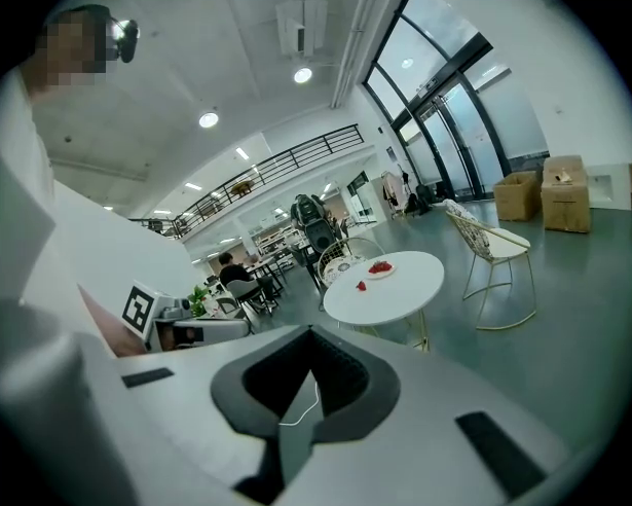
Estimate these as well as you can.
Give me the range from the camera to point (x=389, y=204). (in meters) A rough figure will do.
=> 4.8
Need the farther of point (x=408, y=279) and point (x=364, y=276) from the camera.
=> point (x=364, y=276)
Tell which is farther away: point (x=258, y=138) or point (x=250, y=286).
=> point (x=258, y=138)
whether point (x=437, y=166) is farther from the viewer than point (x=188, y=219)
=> nope
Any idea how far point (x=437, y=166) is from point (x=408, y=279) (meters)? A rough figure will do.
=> 4.2
